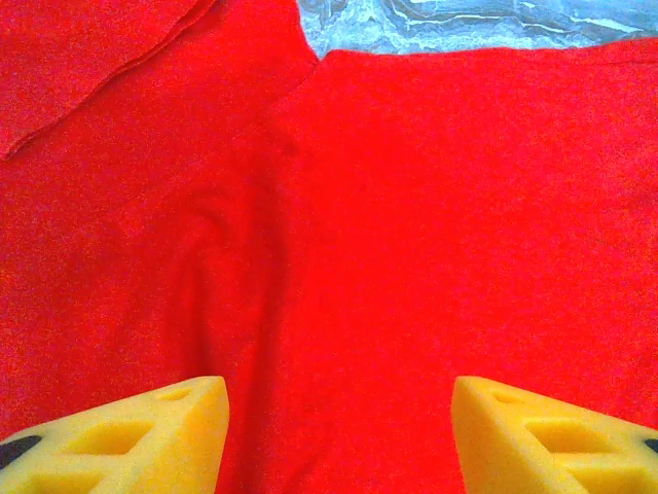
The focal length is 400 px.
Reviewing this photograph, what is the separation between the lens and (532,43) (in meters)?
0.256

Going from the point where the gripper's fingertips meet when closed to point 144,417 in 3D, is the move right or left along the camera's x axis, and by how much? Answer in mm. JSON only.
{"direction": "left", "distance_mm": 35}

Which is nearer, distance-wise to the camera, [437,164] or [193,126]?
[193,126]

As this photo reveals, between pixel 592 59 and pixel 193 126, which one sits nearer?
pixel 193 126

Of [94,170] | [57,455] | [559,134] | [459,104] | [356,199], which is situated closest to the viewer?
[57,455]

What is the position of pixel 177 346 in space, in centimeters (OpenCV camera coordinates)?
(-6.2, 3.9, 15.8)

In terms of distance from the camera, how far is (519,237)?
225mm

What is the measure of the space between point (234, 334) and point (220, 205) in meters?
0.055

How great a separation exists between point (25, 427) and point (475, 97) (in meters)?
0.258

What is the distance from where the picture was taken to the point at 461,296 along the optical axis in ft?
0.679

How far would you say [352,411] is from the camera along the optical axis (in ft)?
0.585

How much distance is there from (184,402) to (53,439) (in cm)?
2.0

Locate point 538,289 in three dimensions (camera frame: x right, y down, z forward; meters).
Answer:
(0.114, 0.023, 0.224)

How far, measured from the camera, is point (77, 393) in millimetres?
143

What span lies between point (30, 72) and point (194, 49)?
0.064 meters

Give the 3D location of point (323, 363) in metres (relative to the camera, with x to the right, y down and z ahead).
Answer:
(-0.005, 0.051, 0.178)

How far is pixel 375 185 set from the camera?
0.200m

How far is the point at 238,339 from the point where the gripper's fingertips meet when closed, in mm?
84

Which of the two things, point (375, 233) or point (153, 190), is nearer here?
point (153, 190)

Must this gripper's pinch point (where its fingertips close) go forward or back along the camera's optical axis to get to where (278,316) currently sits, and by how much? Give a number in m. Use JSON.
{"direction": "forward", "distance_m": 0.081}

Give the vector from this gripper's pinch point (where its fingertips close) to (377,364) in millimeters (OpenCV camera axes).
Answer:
(19, 19, 94)

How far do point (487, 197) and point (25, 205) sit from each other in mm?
214

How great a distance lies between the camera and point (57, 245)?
5.95 inches

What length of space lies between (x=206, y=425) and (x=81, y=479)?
24mm

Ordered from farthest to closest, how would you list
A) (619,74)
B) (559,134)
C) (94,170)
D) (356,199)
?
(619,74)
(559,134)
(356,199)
(94,170)

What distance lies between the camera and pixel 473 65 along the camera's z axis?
0.772 ft

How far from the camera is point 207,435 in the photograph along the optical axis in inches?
3.17
